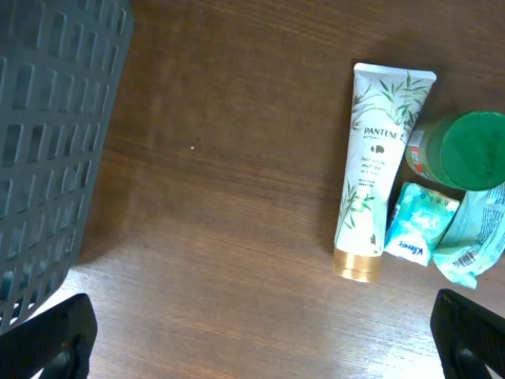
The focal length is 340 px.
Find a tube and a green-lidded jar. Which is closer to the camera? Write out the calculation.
Tube: at (392, 88), depth ~ 32.7 cm
Green-lidded jar: at (465, 148), depth ~ 27.5 cm
Comparison: 27.5 < 32.7
Closer: green-lidded jar
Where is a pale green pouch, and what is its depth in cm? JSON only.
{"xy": [492, 211], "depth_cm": 33.7}
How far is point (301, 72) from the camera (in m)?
0.353
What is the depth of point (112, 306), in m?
0.403
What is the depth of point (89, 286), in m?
0.400
